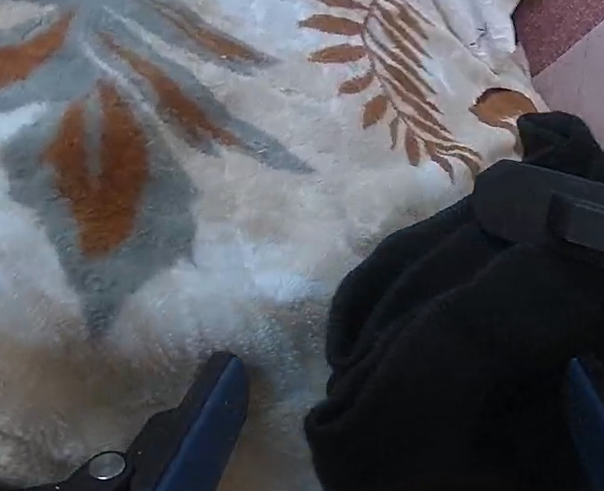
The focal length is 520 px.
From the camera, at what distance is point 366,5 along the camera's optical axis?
0.271 metres

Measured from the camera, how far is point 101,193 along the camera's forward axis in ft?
0.377

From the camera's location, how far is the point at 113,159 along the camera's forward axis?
0.400ft

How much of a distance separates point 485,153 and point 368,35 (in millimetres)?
97

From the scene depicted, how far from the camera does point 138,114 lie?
0.135 metres

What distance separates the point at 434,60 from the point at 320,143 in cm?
16.1

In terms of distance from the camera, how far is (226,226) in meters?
0.144

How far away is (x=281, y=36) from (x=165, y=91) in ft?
0.260

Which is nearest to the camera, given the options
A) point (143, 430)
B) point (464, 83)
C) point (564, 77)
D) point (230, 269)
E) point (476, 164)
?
point (143, 430)

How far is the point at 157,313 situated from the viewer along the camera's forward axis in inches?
4.20

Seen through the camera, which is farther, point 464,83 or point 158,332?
point 464,83

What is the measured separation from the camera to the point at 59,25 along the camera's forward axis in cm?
13.2

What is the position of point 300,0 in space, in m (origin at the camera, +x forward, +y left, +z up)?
(0.229, 0.004, 0.117)

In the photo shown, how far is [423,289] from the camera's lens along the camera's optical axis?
0.415 feet

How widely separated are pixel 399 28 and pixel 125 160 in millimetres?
222

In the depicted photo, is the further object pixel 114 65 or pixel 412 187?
pixel 412 187

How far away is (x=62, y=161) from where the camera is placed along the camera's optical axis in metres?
0.110

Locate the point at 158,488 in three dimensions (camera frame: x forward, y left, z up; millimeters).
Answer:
(72, 24, -37)

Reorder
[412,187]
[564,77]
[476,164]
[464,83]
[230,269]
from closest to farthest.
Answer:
[230,269]
[412,187]
[476,164]
[464,83]
[564,77]

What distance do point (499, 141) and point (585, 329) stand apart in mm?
234

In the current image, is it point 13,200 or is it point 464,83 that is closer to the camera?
point 13,200

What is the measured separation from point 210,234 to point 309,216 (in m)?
0.041

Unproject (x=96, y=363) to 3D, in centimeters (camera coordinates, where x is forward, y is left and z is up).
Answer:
(9.0, 3.9, -2.2)
